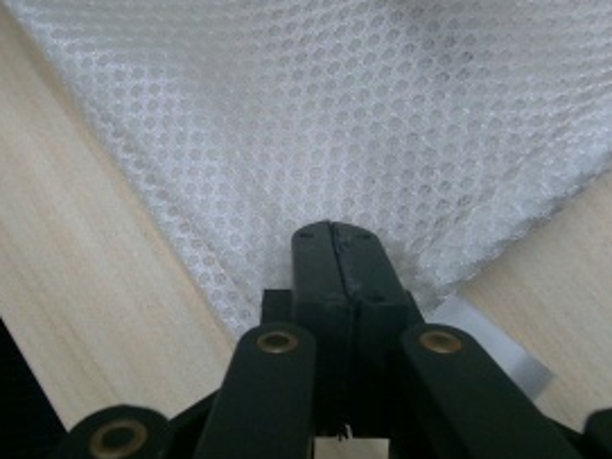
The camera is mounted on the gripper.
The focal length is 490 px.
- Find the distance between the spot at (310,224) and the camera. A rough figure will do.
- 95 mm
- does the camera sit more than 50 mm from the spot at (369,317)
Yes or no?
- yes
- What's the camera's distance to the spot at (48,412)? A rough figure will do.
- 125 mm
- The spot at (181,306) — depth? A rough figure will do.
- 118 mm
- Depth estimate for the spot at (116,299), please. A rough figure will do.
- 120 mm
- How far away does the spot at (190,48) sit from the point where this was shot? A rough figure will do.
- 108 mm
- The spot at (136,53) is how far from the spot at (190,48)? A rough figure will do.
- 17 mm
